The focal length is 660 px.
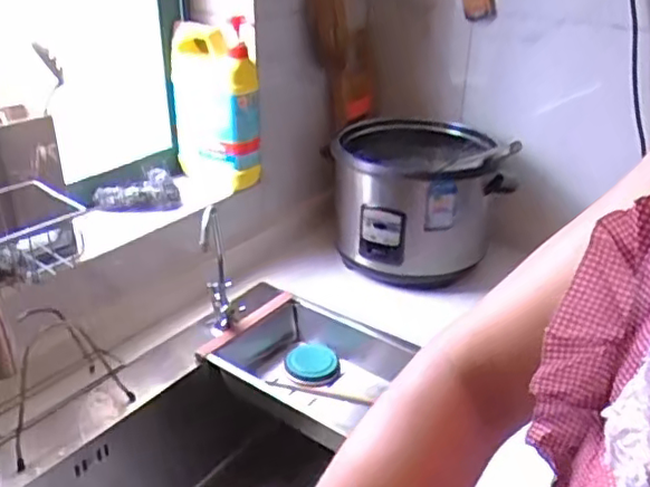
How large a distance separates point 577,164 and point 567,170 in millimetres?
20

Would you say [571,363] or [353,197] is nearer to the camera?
[571,363]

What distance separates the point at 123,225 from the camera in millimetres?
933

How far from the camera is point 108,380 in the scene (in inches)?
33.31

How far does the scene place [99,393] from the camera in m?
0.833

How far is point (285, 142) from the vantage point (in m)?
1.119

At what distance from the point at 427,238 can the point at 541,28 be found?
385mm

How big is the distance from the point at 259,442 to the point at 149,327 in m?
0.238

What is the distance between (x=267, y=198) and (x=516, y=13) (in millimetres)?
499

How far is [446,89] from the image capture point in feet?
4.777

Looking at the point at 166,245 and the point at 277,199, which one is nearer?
the point at 166,245

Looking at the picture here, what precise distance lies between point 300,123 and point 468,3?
1.095ft

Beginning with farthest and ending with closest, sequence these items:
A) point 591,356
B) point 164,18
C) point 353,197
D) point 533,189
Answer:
point 533,189 > point 353,197 > point 164,18 > point 591,356

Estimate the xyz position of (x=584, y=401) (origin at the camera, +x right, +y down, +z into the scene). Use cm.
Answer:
(12.0, 7.3, 30.5)

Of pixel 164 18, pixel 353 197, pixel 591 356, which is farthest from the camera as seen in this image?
pixel 353 197

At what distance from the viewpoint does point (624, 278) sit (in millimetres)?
276

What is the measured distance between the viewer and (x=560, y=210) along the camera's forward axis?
3.962 feet

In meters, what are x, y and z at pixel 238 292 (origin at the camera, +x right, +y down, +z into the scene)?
(-0.137, 0.077, 1.039)

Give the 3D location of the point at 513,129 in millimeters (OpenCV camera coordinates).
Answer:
(320, -195, 1118)

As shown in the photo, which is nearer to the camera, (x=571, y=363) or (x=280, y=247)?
(x=571, y=363)

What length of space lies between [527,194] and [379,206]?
31.5cm

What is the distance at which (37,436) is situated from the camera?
0.753m

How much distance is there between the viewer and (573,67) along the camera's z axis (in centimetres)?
108.5
